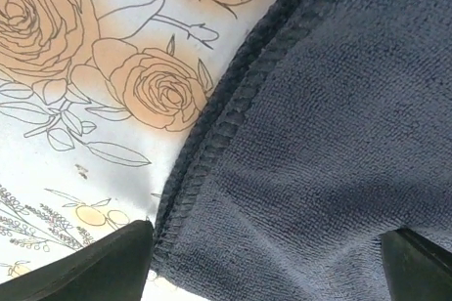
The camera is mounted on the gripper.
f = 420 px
gripper advance to level with the grey cloth near x=405, y=111: 0.5 in
fingertips → the floral cloth near x=51, y=42: 3.4 in
the grey cloth near x=405, y=111 side relative to gripper (left/right): Right
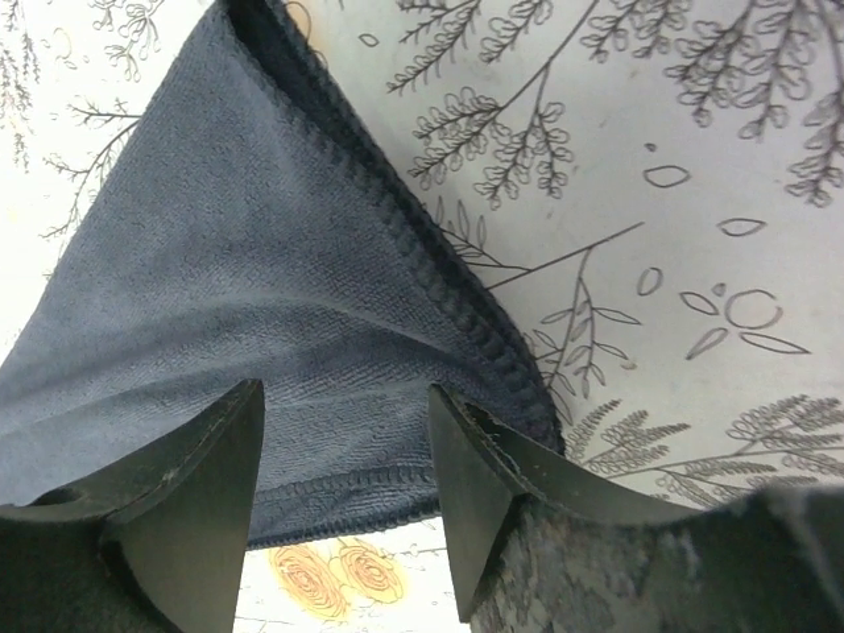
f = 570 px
gripper advance to level with the grey towel near x=260, y=264: 1.4 in
fingertips → the floral cloth near x=645, y=145: 3.4 in
the grey towel near x=260, y=264 side relative to gripper (left/right): Left
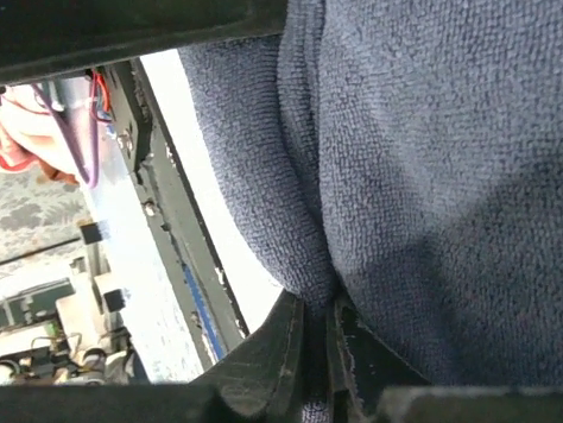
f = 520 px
fingertips → the grey towel near x=513, y=136: 3.3 in
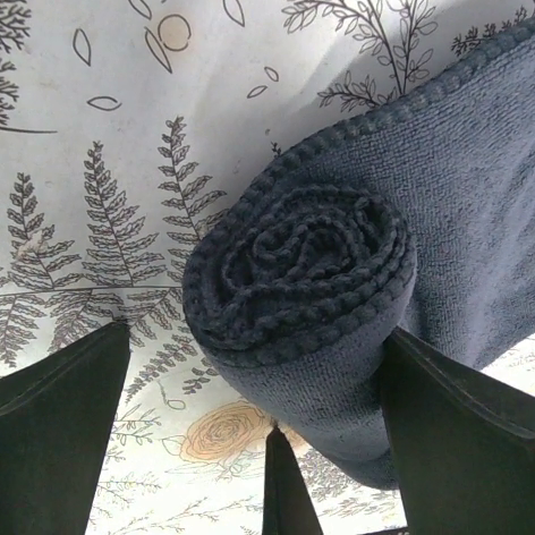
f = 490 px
fingertips → the floral cloth near x=25, y=137: 3.2 in
